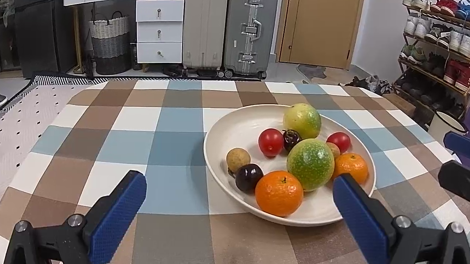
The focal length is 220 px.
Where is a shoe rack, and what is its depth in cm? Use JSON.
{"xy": [413, 40], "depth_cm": 139.2}
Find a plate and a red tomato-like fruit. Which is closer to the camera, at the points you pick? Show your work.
Plate: at (237, 129), depth ≈ 30.0 cm
Red tomato-like fruit: at (270, 140), depth ≈ 25.1 cm
Compare the depths: 25.1 < 30.0
Closer: red tomato-like fruit
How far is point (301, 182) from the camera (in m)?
0.200
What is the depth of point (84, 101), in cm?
33.6
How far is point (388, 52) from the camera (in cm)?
209.9
